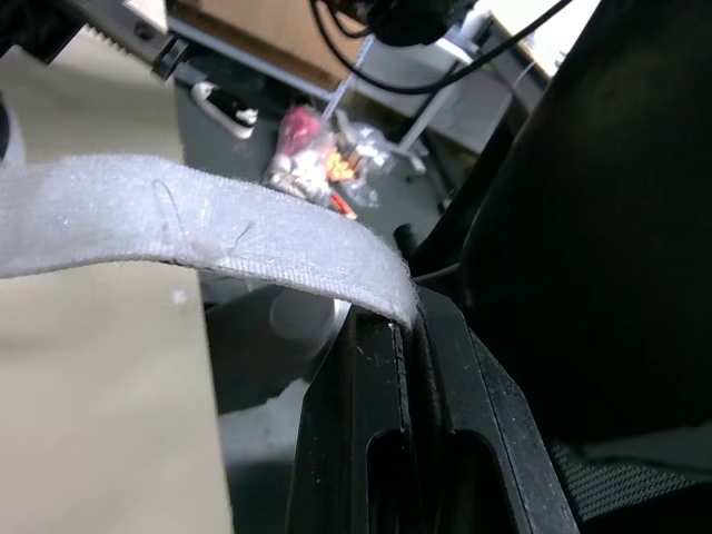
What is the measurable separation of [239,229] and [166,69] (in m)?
0.115

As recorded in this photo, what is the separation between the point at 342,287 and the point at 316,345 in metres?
0.282

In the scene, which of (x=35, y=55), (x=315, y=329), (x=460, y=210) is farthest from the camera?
(x=460, y=210)

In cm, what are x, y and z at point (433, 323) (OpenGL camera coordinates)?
(1.3, -1.0, -7.5)

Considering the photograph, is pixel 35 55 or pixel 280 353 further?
pixel 280 353

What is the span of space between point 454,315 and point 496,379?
1.4 centimetres

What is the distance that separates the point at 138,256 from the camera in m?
0.061

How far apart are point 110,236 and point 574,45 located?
235mm

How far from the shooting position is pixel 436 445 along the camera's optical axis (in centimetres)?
6.1

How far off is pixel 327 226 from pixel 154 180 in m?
0.028

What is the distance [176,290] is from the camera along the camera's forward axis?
17.9 centimetres

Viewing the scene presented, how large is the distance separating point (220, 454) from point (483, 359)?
112 mm

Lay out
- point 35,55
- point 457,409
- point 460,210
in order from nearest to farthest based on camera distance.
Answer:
point 457,409 < point 35,55 < point 460,210

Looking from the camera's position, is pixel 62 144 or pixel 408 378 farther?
pixel 62 144

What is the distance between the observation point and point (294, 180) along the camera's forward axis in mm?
1511

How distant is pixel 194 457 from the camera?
0.141 meters

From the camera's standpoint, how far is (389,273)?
3.08 inches

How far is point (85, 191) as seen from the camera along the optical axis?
0.061 m

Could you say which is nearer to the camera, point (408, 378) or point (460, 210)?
point (408, 378)

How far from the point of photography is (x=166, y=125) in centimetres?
24.5

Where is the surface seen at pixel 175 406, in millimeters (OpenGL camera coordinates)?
(-62, -48, -148)

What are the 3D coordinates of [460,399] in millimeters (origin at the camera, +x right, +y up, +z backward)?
(15, -19, -63)

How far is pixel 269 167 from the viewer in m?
1.516
